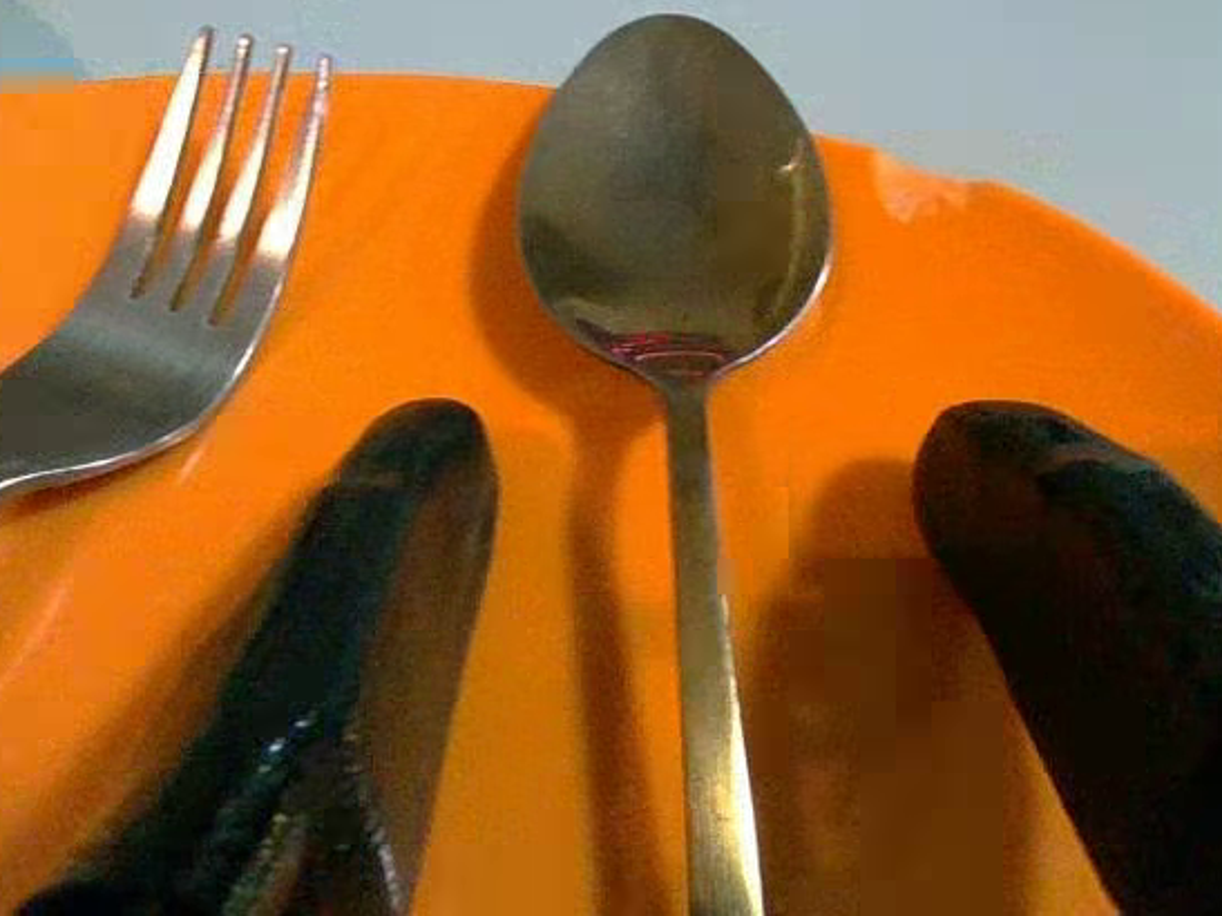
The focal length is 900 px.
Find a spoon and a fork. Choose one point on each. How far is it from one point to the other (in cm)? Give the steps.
Spoon: at (673, 217), depth ≈ 11.6 cm
Fork: at (157, 345), depth ≈ 11.5 cm
Gap in the image plane ≈ 6.8 cm
Depth gap = 11.6 - 11.5 = 0.1 cm
Straight-line distance = √(gap in the image plane² + depth gap²) = √(6.8² + 0.1²) = 6.8 cm
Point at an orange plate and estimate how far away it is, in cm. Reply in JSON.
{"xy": [901, 783], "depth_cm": 8.8}
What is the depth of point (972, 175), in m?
0.13
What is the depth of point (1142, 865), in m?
0.07
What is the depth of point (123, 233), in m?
0.12
